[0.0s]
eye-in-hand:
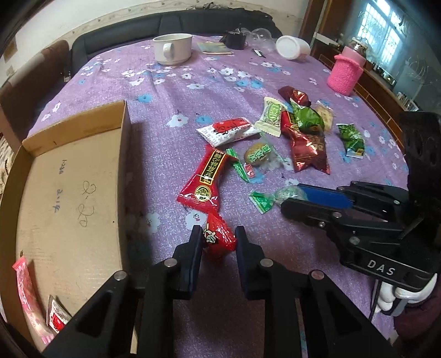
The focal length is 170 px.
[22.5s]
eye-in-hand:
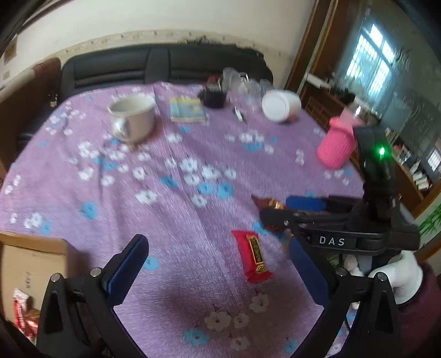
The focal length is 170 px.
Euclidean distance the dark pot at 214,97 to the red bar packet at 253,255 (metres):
0.360
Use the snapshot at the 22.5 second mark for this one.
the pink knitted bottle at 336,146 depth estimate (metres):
0.301
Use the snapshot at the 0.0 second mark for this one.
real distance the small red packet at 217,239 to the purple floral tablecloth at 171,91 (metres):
0.219
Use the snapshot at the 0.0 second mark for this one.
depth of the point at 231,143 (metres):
0.181
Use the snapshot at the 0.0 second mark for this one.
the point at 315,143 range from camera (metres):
0.159
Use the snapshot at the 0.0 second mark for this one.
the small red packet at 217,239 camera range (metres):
0.105
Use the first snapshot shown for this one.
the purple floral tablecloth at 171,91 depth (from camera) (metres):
0.216
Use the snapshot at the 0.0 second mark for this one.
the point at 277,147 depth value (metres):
0.187
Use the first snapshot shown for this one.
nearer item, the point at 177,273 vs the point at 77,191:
point at 177,273
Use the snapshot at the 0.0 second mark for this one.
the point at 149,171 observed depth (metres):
0.154
